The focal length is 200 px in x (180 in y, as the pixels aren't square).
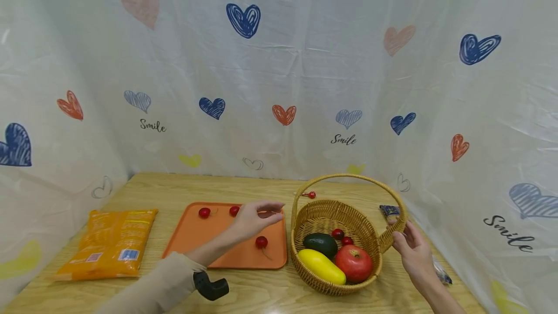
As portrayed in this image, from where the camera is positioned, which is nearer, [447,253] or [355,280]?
[355,280]

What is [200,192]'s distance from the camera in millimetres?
692

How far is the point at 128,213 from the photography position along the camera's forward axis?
54.0 cm

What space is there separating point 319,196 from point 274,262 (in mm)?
312

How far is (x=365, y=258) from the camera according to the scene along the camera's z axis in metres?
0.469

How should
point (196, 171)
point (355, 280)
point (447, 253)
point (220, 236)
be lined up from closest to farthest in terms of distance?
point (220, 236), point (355, 280), point (447, 253), point (196, 171)

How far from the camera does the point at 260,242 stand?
21.50 inches

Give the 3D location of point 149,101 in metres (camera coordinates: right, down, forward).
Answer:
(-0.369, -0.173, 0.566)

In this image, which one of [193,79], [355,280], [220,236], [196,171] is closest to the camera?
[220,236]

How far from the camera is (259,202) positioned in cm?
43.8

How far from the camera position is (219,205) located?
63.6 centimetres

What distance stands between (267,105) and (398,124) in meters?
0.430

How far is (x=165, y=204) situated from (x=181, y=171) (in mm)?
172

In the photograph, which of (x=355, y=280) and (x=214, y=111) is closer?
(x=355, y=280)

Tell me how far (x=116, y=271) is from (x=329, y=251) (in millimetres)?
470

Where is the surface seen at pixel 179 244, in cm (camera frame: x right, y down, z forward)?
(-26.1, 24.8, 52.1)

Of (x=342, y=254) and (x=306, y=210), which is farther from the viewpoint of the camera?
(x=306, y=210)

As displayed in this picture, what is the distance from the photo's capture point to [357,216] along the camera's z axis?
60.7cm

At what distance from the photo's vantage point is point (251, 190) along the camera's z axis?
73.8 cm

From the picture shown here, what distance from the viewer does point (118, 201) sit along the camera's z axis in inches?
24.59

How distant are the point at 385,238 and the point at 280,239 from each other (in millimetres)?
267

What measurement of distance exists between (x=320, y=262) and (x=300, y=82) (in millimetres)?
494

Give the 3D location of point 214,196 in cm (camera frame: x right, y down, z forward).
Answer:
(-22.4, 14.8, 68.2)
